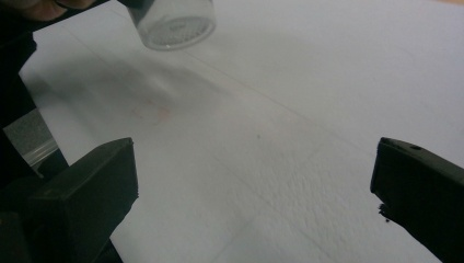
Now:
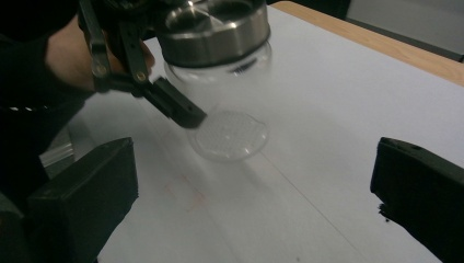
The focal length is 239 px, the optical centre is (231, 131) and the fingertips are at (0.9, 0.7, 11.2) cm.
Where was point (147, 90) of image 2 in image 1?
out of view
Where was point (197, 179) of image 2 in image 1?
[162, 99]
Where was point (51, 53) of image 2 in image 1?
out of view
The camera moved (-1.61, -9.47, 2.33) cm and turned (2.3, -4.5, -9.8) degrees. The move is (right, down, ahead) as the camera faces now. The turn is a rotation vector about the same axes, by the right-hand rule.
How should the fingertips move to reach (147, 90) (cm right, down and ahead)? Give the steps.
In image 1: out of view, so can't triangulate
Depth by eye ≈ 15.7 cm
Right of the camera = (x - centre x) × depth / focal length = (147 - 231) × 15.7 / 239 = -5.5 cm
Down from the camera = (y - centre y) × depth / focal length = (90 - 131) × 15.7 / 239 = -2.7 cm
From the fingertips = (right, down, depth) - fingertips = (-5.5, -2.7, 15.7) - (0.9, 0.7, 11.2) = (-6.4, -3.4, 4.5) cm
Between the fingers? no
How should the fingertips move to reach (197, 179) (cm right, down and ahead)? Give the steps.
In image 1: (162, 99)
Lens distortion: small
Without the rotation = (162, 99) rotated by (-2.3, 4.5, 9.8) degrees = (188, 100)
Parallax in y = 100 - 179 = -79 px
Pixels from centre = 100 - 131 = -31 px
Depth = (focal length × move down - pixels from centre × move ahead) / parallax = (239 × (-9.47) - (-31) × 2.33) / (-79) = (-2263.33 - (-72.23)) / (-79) = -2191.1 / (-79) = 27.7 cm
Right of the camera = (x - centre x) × depth / focal length = (197 - 231) × 27.7 / 239 = -3.9 cm
Down from the camera = (y - centre y) × depth / focal length = (179 - 131) × 27.7 / 239 = 5.6 cm
From the fingertips = (right, down, depth) - fingertips = (-3.9, 5.6, 27.7) - (0.9, 0.7, 11.2) = (-4.8, 4.9, 16.5) cm
Between the fingers? no
